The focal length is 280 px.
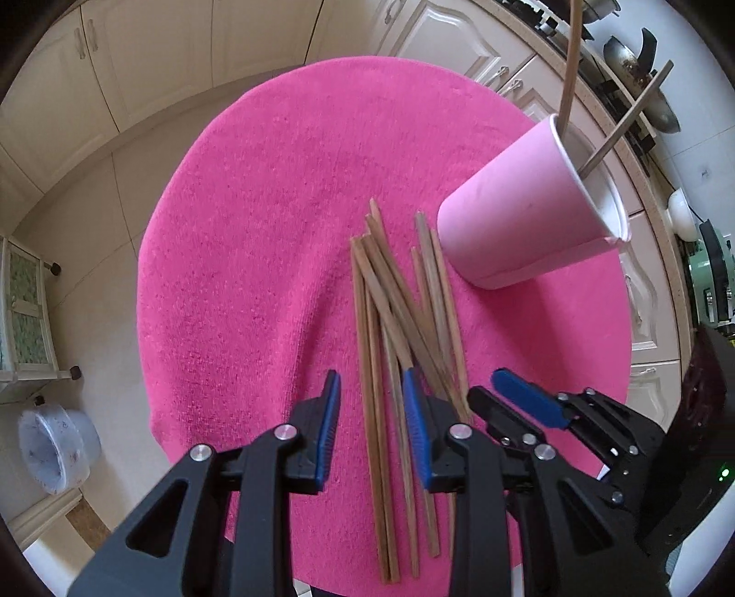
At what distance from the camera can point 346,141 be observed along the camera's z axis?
175 millimetres

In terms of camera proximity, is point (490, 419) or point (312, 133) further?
point (312, 133)

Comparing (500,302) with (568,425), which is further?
(500,302)

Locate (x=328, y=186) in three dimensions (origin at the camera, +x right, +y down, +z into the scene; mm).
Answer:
(-25, -76, 165)

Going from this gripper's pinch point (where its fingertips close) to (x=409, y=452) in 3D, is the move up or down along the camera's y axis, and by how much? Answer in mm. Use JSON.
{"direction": "down", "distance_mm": 50}

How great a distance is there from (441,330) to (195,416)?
0.492ft

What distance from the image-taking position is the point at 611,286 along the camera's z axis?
0.28 meters

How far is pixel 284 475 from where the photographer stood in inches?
2.57

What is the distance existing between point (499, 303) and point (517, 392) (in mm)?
73

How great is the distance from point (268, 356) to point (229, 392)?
0.03 m

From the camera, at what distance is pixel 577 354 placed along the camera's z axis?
0.744 feet

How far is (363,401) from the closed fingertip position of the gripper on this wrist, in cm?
2.5

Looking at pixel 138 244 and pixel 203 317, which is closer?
pixel 203 317

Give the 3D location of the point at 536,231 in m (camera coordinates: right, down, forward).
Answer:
(0.084, -0.038, 0.121)

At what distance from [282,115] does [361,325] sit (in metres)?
0.16

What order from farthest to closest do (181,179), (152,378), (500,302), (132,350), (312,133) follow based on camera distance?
(132,350), (500,302), (312,133), (181,179), (152,378)

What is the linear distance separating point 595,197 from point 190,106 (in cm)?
133.2

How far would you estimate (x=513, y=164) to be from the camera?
0.12m

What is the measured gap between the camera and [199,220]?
0.13 meters

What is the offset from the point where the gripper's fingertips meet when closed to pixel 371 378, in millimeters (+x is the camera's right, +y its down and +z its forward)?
(2, 4, 22)

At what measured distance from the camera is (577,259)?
0.399ft

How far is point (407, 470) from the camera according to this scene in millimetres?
148

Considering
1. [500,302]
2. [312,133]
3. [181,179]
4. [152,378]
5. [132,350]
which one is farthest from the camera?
[132,350]

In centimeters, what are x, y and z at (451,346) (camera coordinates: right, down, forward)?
(5.3, 2.5, 17.5)

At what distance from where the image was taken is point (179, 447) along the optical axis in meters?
0.11

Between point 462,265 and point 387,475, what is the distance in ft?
0.46

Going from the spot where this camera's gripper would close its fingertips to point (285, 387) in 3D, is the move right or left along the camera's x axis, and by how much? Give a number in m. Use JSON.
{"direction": "left", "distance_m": 0.042}
